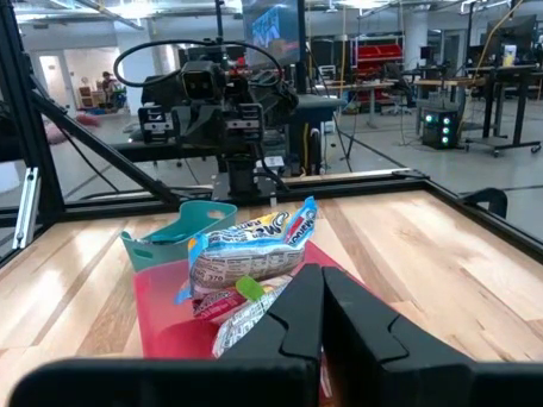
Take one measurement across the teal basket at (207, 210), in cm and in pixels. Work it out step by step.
True span ≈ 16.5 cm
Edges: (130, 256), (235, 206)
Span in pixels = √((235 - 130)² + (256 - 206)²) = 116 px
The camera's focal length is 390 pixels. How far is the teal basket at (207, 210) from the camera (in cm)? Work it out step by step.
Distance from the camera = focal length · true span / span in pixels = 390 · 16.5 / 116 = 55.5 cm
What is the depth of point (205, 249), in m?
0.312
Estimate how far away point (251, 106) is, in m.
0.562
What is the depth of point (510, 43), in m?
4.105
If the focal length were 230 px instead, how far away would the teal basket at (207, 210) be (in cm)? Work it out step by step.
Distance from the camera = focal length · true span / span in pixels = 230 · 16.5 / 116 = 32.7 cm
